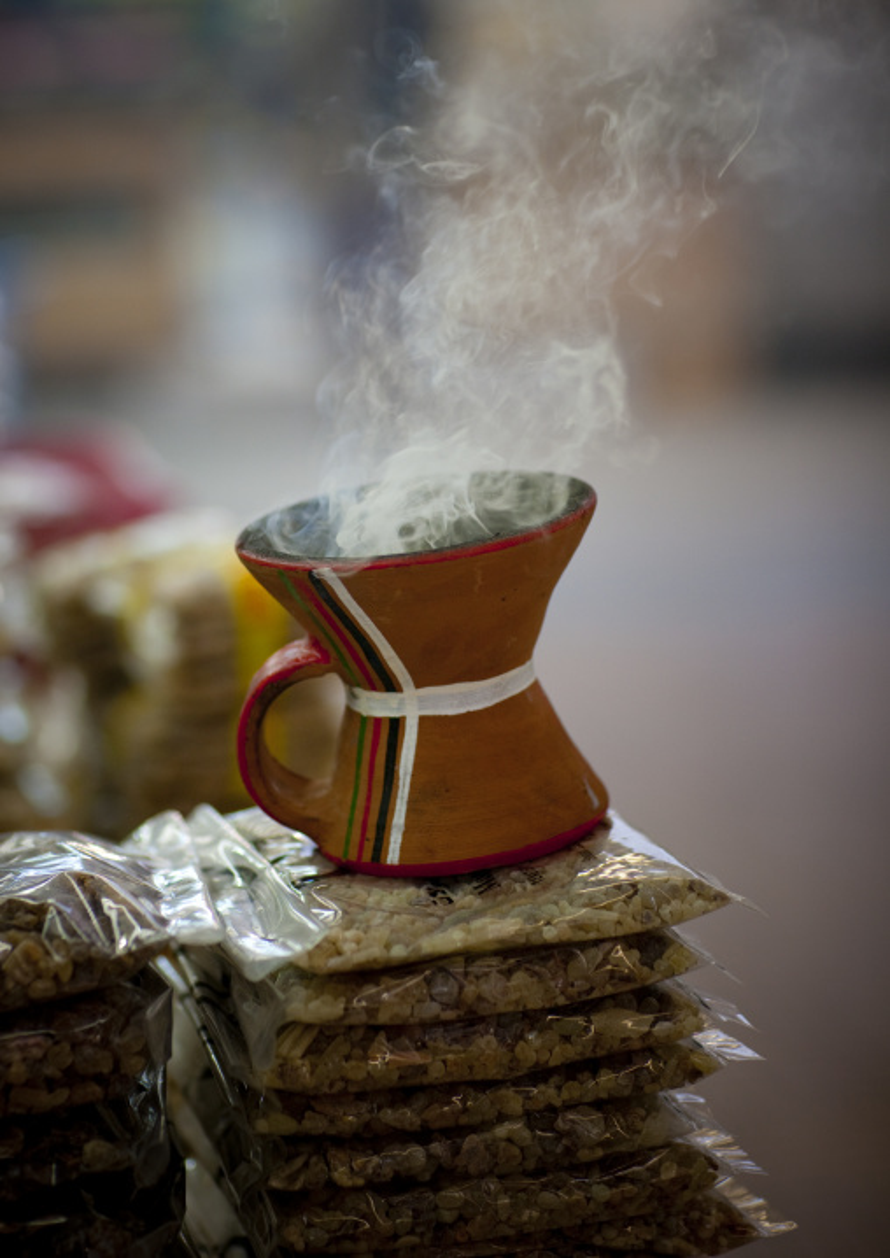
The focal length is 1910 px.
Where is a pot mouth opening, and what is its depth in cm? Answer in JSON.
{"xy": [414, 519], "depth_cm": 54.7}
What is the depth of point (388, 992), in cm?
49.7
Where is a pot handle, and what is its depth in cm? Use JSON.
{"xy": [254, 747], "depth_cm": 54.8}
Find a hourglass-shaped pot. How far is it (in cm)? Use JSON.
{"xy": [426, 698], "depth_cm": 52.7}
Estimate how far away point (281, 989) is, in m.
0.502
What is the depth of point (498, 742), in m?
0.530
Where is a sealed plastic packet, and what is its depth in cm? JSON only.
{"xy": [431, 911], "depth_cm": 51.1}
